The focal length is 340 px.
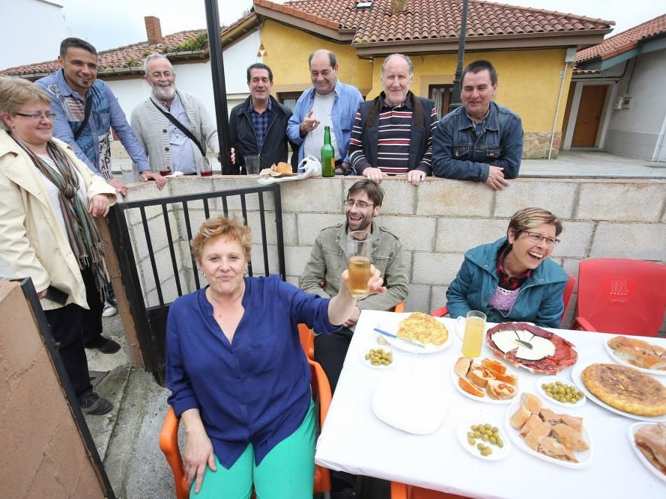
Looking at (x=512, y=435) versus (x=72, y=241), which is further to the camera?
(x=72, y=241)

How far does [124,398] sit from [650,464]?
9.47 ft

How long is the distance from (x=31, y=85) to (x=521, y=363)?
283cm

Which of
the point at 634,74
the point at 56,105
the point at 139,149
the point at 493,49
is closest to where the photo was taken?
the point at 56,105

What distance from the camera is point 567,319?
2.93 metres

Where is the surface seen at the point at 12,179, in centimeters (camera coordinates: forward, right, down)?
(173, -167, -37)

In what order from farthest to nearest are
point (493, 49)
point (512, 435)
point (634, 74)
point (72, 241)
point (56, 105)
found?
point (634, 74), point (493, 49), point (56, 105), point (72, 241), point (512, 435)

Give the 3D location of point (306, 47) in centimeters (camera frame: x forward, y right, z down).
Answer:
(1122, -88, -661)

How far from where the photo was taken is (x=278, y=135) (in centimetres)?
349

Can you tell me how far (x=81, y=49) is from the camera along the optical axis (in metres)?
2.50

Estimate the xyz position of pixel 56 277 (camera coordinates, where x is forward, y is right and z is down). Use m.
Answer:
(1.97, -1.63, 0.17)

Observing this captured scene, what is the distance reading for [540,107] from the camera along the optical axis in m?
11.4

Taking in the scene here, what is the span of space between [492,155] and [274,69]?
11.1m

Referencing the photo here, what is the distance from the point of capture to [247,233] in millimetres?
1722

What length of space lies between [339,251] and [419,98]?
1.60 meters

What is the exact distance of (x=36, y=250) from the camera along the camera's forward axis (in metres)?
1.91

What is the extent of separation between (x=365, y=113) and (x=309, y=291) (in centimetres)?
164

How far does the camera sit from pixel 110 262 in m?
2.40

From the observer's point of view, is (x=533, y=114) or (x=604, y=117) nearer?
(x=533, y=114)

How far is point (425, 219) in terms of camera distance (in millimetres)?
2758

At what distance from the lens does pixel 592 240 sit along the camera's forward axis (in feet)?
8.64

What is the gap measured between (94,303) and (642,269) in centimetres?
395

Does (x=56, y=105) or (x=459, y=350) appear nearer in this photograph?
(x=459, y=350)
